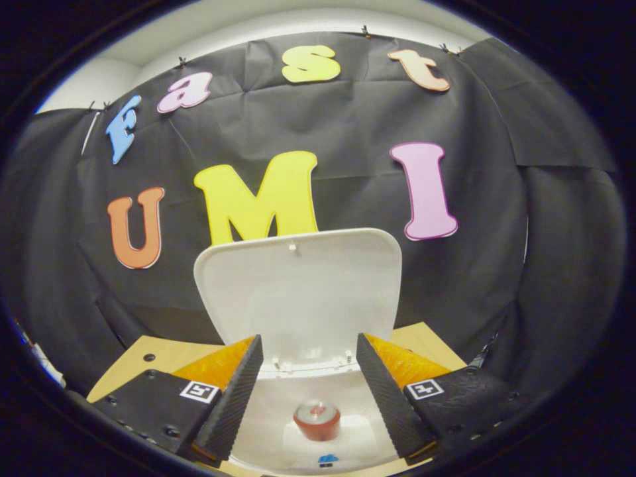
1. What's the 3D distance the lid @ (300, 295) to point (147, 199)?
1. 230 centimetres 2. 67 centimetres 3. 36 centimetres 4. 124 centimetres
2
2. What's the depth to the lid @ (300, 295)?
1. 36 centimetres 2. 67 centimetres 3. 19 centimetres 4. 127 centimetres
3
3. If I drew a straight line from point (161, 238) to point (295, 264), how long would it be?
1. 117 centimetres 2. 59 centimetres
2
